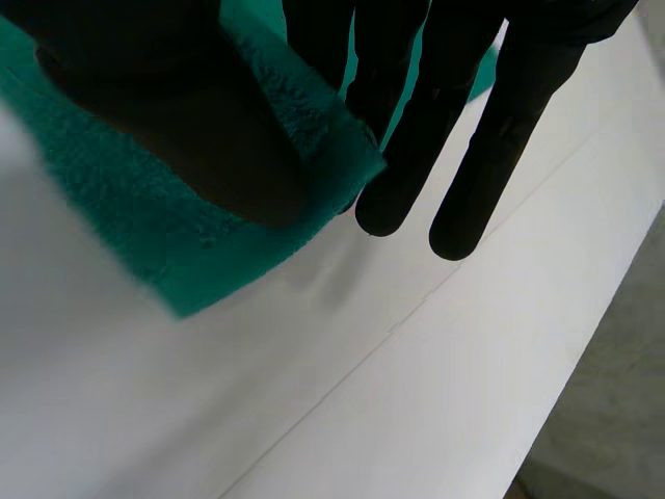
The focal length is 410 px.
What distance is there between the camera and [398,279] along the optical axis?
227mm

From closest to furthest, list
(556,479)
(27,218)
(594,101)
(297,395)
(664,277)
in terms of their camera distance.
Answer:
(27,218) → (297,395) → (594,101) → (664,277) → (556,479)

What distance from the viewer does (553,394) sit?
0.940ft

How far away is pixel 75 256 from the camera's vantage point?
0.150 meters

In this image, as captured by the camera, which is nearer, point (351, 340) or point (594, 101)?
point (351, 340)

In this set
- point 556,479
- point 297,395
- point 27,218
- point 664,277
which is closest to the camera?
point 27,218

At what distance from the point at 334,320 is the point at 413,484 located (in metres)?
0.098

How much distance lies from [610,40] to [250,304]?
0.526 metres

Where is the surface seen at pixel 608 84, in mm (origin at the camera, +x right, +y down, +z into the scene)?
(301, -174, 437)

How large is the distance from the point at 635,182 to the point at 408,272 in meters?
0.350

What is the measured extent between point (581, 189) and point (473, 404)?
0.751ft

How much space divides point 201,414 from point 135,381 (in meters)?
0.029

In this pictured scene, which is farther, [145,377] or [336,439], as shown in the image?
[336,439]

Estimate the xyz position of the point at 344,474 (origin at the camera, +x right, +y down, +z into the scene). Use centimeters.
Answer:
(0.7, 10.8, 19.3)

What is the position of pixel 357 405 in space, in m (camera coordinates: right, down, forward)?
(0.014, 0.079, 0.202)

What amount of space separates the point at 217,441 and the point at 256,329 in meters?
0.047

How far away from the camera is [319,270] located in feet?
0.660

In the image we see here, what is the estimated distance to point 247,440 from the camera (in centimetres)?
17.2

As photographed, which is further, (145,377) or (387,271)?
(387,271)

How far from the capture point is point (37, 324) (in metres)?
0.142

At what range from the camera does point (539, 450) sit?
113.5 cm

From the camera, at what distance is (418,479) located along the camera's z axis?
0.215 metres

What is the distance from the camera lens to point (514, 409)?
0.263 m
